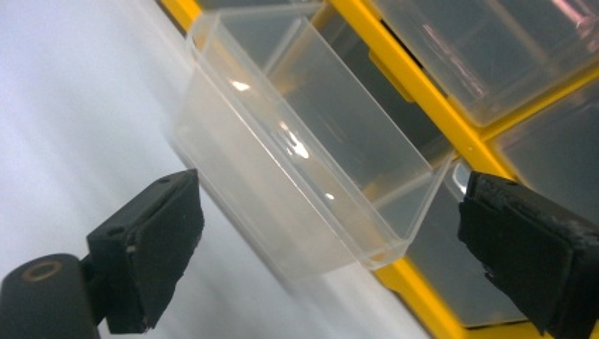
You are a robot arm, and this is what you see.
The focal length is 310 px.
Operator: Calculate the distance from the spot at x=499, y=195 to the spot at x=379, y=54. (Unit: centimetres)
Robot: I'd say 12.1 cm.
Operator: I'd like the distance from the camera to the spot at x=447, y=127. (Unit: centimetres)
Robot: 17.3 cm from the camera.
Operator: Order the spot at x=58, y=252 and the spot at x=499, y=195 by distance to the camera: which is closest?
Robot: The spot at x=499, y=195 is nearer the lens.
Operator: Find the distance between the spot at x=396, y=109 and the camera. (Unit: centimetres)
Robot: I'd estimate 19.1 cm.
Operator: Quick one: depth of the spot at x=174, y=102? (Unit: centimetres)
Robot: Estimated at 21.5 cm.
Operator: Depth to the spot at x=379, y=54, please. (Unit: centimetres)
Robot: Estimated at 17.7 cm.
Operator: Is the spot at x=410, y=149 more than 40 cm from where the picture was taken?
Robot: no
